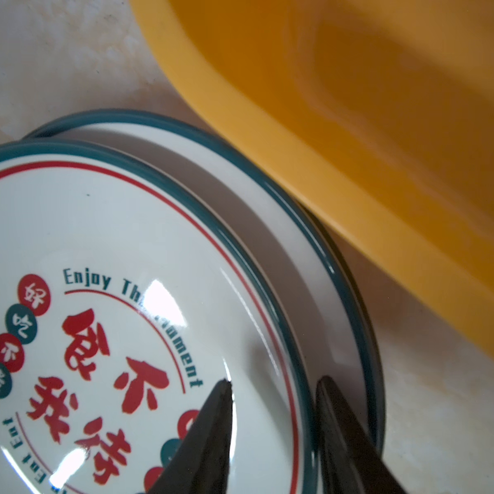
Input: How far is the top plate at (93, 301) from the end effector fingertips?
(a) 11.3 inches
(b) 3.4 inches
(c) 6.2 inches
(d) 20.7 inches
Output: b
